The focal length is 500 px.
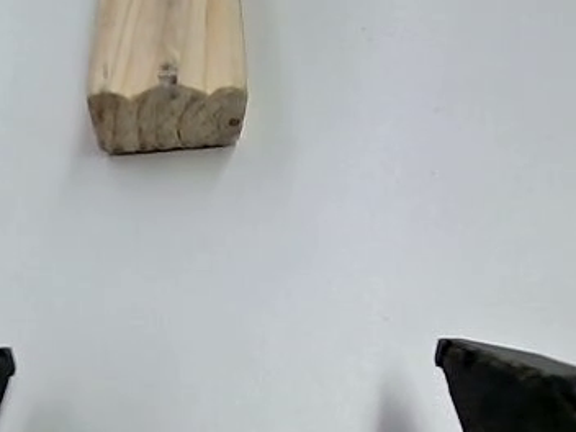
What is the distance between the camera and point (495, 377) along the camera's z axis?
0.259 feet

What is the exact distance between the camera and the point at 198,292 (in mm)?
114

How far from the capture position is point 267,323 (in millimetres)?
112

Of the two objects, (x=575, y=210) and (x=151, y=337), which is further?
(x=575, y=210)

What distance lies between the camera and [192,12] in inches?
5.55

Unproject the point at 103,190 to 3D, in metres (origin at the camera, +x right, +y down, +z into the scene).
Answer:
(-0.048, -0.007, 0.127)

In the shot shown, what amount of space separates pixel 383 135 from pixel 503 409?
9.2 centimetres

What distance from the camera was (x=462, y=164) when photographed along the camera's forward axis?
14.8cm

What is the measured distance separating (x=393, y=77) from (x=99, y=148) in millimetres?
91

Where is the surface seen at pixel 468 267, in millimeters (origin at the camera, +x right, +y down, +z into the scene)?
(45, 13, 128)

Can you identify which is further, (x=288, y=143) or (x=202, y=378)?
(x=288, y=143)

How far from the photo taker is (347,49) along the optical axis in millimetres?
170

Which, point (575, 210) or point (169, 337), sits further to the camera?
point (575, 210)

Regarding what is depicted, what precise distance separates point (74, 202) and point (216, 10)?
63 millimetres

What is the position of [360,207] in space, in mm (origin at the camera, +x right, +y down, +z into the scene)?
(19, -2, 135)

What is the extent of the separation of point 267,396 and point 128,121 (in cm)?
7.6

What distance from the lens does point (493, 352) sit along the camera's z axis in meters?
0.083

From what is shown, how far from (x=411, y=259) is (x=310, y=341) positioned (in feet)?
0.115

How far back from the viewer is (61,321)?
4.13 inches

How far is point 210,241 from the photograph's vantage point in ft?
0.403
